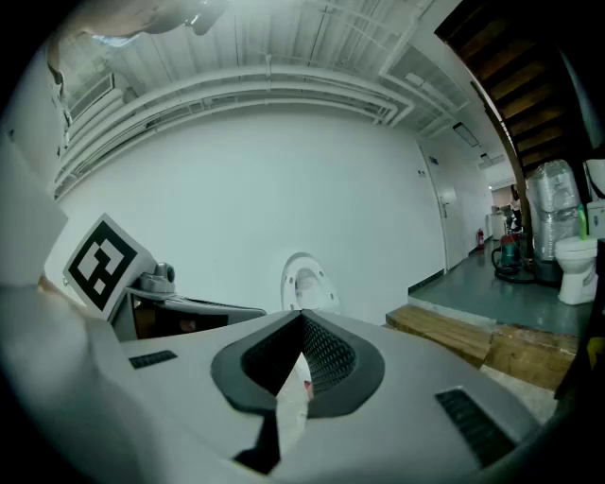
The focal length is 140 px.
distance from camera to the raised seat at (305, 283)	106.4 cm
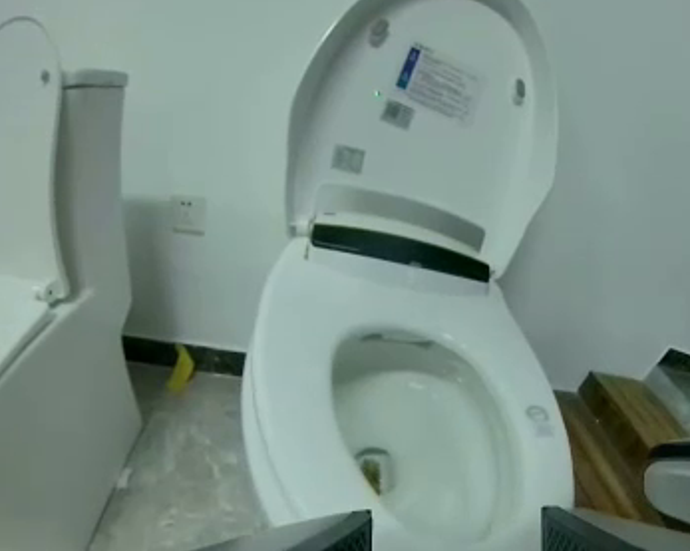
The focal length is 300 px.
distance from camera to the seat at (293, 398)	26.6 cm
